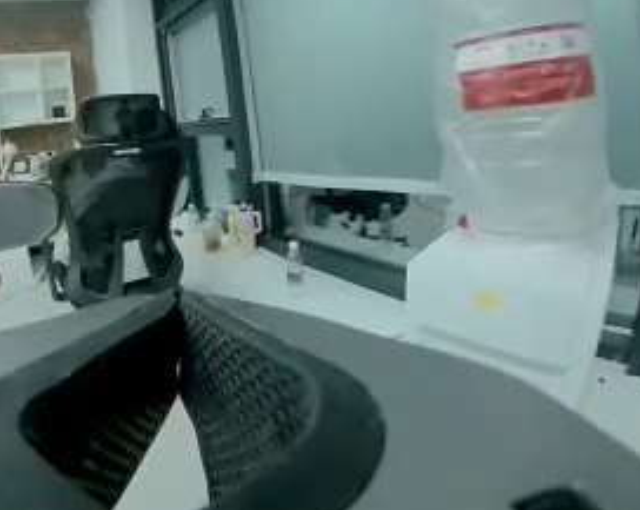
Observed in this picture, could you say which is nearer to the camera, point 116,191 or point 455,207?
point 455,207

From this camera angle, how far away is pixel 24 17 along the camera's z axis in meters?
1.875

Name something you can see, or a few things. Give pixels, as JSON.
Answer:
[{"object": "dispenser", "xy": [514, 297]}]

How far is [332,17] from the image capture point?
1.199m

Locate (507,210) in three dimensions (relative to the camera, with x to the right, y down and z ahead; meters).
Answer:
(0.275, -0.050, 0.539)

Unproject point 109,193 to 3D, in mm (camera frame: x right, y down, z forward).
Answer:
(-704, -174, 1061)

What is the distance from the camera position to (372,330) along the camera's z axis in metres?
1.283

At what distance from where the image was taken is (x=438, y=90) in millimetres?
543

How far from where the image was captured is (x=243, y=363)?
95 millimetres

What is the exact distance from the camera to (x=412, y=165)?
126.7cm

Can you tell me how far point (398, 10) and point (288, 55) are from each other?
1.892 feet

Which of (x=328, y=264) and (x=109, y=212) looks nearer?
(x=109, y=212)

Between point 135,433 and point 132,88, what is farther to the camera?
point 132,88

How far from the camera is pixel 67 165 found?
0.910 metres

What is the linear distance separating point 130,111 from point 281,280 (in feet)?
3.167

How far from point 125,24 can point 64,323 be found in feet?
8.827

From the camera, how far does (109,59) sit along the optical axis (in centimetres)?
217.0

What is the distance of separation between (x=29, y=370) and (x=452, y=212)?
2.249 ft
